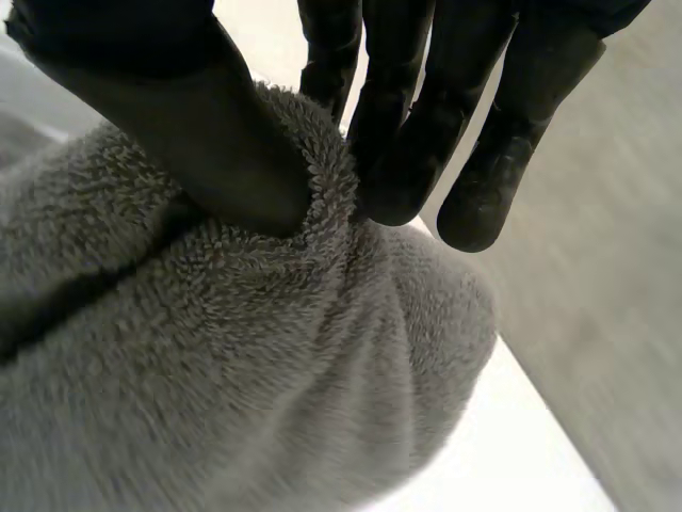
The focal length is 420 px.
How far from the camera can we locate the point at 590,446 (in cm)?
55.6

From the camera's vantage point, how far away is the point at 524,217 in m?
0.676

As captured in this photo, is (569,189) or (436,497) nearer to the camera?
(436,497)

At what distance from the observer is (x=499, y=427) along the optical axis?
1.561 ft

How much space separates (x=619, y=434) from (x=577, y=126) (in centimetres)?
44.5

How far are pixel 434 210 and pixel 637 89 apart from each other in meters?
0.353

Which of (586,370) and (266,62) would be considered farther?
(266,62)

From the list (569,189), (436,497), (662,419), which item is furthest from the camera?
(569,189)

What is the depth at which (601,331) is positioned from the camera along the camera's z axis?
0.574m

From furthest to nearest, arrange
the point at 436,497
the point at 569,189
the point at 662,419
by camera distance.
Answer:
the point at 569,189 → the point at 662,419 → the point at 436,497

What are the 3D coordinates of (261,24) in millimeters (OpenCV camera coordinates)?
(-125, -376, 688)

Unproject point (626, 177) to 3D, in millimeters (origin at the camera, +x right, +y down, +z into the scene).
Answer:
(408, -106, 588)

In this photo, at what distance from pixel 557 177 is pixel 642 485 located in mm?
429

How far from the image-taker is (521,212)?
2.234 ft

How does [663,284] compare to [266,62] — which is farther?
[266,62]

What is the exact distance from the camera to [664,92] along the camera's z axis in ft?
1.886

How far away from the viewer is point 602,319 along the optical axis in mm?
576

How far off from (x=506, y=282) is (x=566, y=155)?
218mm

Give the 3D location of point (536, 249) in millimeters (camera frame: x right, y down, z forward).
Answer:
(311, -5, 653)

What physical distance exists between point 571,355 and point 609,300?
0.304 feet

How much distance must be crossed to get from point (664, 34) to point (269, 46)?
1.953 ft

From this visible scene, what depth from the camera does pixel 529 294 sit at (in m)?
0.648

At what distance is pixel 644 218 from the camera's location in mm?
565
